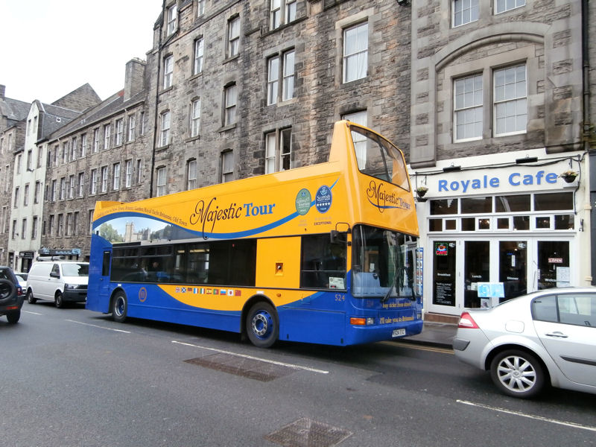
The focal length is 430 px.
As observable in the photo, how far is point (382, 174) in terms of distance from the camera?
891 centimetres

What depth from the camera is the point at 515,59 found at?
12047 mm

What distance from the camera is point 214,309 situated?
32.6 feet

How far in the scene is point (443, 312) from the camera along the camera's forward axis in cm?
1284

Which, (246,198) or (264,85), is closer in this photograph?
(246,198)

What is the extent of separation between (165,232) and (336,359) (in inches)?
241

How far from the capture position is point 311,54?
57.0 feet

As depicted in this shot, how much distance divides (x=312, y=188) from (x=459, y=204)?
6.50m

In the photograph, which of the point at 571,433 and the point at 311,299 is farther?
the point at 311,299

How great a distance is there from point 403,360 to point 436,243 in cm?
603

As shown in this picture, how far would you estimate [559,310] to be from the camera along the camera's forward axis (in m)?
5.52

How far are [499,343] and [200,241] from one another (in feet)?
23.3

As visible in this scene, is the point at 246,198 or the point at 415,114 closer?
the point at 246,198

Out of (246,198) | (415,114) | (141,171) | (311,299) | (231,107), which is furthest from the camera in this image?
(141,171)

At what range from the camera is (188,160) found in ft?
75.9

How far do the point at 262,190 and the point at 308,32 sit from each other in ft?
36.2

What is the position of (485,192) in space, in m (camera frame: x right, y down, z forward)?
(5.33, -0.88, 12.20)

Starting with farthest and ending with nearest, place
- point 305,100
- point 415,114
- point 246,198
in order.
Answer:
point 305,100 > point 415,114 > point 246,198

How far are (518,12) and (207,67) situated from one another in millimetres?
15459

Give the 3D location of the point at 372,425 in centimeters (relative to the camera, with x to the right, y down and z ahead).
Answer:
(81, 217, 462)

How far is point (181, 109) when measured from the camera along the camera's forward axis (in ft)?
79.8

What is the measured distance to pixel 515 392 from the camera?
5578mm

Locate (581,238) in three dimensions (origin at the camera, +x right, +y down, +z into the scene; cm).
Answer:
(696, 38, 1054)
